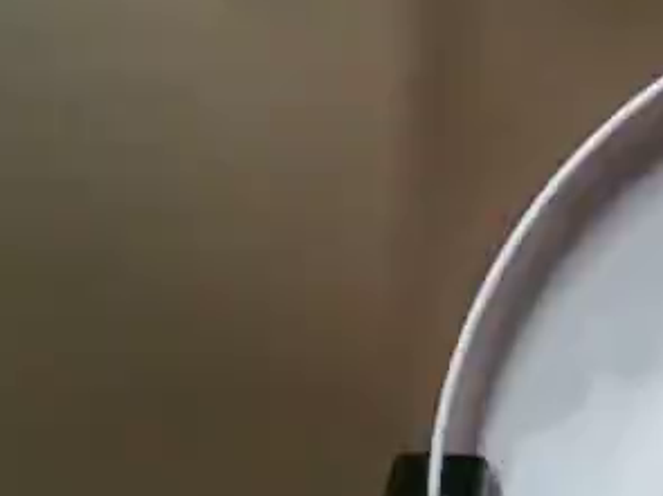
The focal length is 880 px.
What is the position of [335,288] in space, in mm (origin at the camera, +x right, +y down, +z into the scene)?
(1, 7, 155)

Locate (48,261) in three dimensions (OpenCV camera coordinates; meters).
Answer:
(-0.044, 0.002, 0.149)

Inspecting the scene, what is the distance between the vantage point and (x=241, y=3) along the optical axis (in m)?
0.144

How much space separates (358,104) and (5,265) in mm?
62

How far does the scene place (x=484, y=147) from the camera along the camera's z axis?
0.152m

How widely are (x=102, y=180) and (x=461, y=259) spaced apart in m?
0.061

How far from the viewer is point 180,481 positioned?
0.158 m

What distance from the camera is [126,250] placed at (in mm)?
150

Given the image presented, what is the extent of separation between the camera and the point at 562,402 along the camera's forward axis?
15.7 centimetres

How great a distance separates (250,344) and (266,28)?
0.176 feet

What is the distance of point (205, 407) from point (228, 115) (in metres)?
0.050

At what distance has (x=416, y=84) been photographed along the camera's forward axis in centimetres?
14.9

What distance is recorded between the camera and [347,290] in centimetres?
15.5

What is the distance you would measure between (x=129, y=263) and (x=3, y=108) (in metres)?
0.030

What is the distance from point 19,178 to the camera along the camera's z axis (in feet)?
0.482

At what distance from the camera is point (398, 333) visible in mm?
157

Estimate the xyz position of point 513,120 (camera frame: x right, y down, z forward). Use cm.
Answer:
(3.2, -2.3, 15.2)

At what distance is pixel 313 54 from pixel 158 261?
43mm
